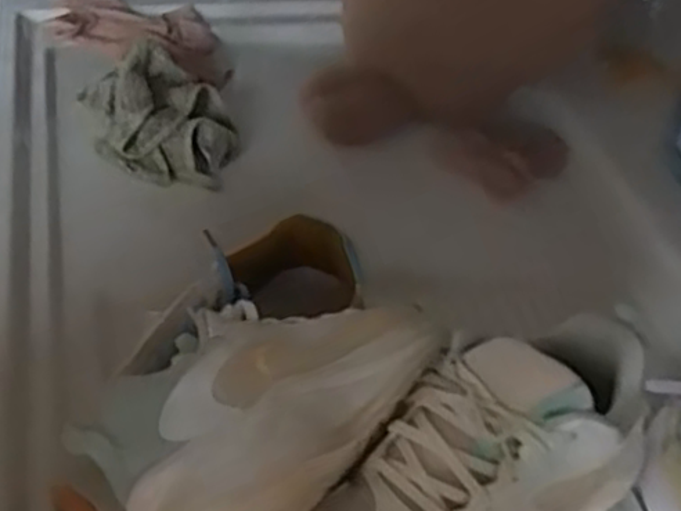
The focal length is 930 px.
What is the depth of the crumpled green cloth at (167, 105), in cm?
76.9
